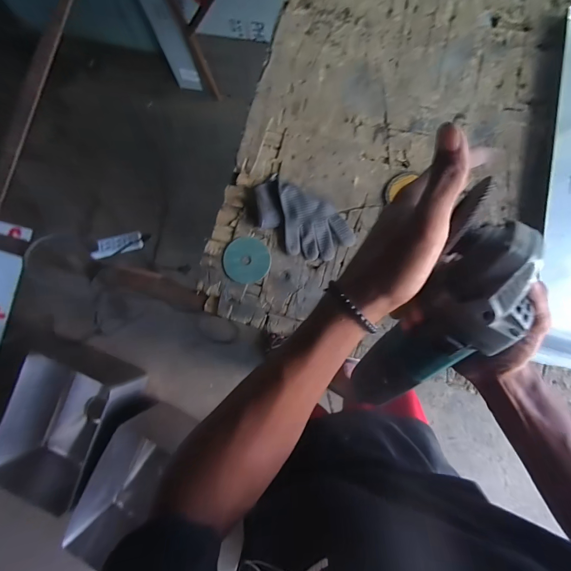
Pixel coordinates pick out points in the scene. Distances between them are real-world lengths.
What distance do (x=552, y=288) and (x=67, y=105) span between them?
6.258ft

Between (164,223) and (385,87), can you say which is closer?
(385,87)

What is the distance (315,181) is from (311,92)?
17.9 centimetres

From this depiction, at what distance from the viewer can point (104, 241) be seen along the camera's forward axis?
2.578 ft

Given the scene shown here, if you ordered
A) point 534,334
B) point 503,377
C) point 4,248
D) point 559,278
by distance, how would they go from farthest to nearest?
point 4,248
point 559,278
point 503,377
point 534,334

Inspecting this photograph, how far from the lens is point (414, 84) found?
0.581 m

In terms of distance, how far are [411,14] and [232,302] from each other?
0.654m

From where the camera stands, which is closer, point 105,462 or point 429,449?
point 429,449

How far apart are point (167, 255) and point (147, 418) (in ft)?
2.386

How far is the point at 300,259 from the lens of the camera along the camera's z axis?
0.582 meters

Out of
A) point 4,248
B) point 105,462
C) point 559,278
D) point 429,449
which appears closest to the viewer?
point 429,449

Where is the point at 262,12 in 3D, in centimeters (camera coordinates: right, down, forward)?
(-8.1, -98.1, 110.7)

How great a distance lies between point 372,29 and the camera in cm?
60.3

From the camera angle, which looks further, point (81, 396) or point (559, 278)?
point (81, 396)

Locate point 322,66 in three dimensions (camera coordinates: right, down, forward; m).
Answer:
(0.073, -0.431, 0.607)

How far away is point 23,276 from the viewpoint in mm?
1478

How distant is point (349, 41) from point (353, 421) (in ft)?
2.324

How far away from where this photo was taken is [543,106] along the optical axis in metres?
0.540

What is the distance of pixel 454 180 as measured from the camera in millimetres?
180

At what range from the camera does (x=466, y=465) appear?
4.057ft

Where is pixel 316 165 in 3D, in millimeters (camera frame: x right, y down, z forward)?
(60, -232, 596)

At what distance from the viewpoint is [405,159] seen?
1.897ft

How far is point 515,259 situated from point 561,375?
46.6 cm
